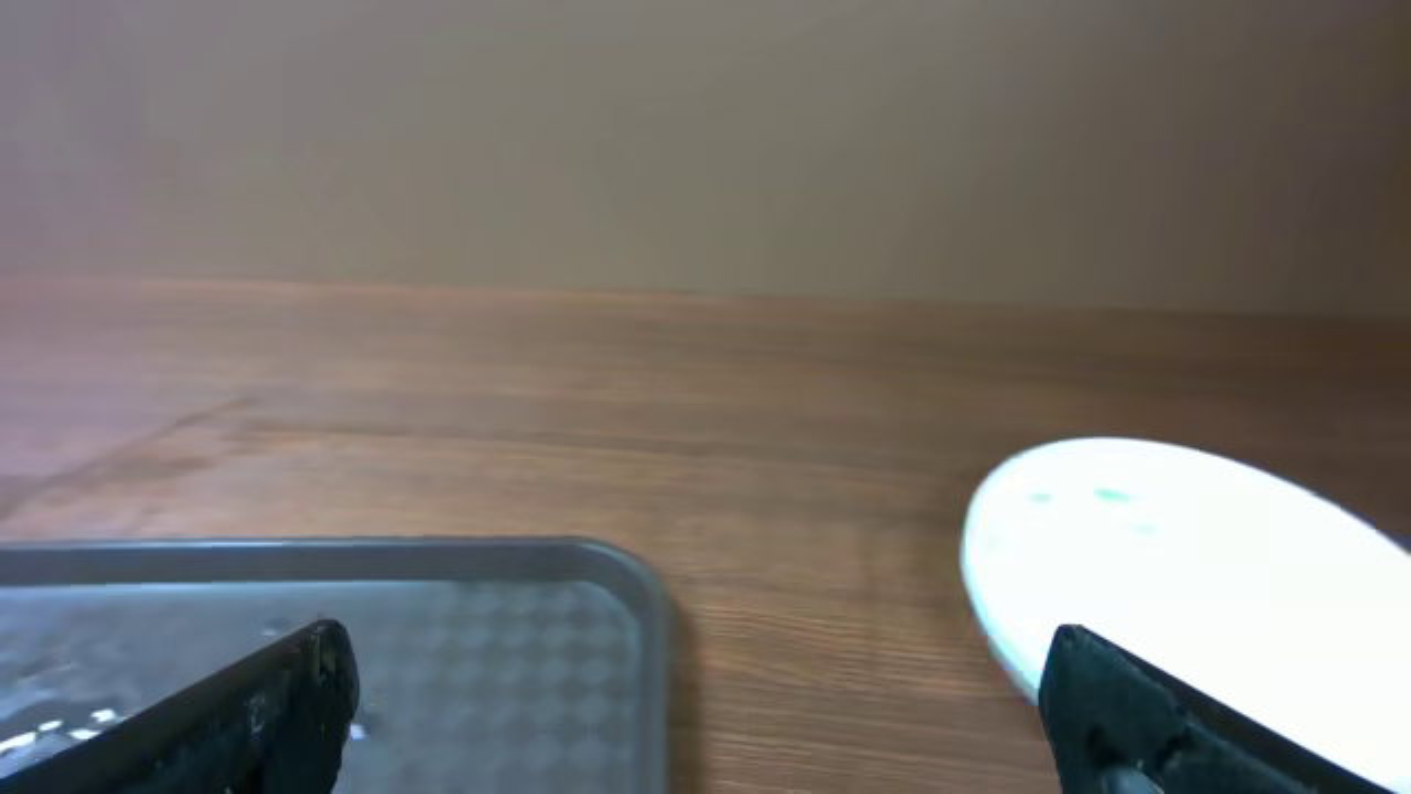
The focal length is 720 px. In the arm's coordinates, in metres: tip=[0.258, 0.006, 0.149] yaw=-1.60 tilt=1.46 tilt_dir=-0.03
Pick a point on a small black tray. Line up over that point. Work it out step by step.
Small black tray: pixel (512, 629)
Where the gripper would land: below the image
Error right in the image ≈ -0.075 m
Error up in the image ≈ 0.141 m
Image right, in the arm's axes = (cos(yaw), sin(yaw)) = (cos(-1.60), sin(-1.60)) = (-0.029, -1.000)
Image up, in the arm's axes = (-sin(yaw), cos(yaw)) = (1.000, -0.029)
Move = error right × image right + error up × image up = -0.075 × (-0.029, -1.000) + 0.141 × (1.000, -0.029) = (0.143, 0.071) m
Goal = tip + move = (0.258, 0.006) + (0.143, 0.071) = (0.401, 0.077) m
Length of the move = √(0.143² + 0.071²) = 0.160 m
Lined up before the move (within 0.02 m)? 0.160 ≥ 0.02, so no
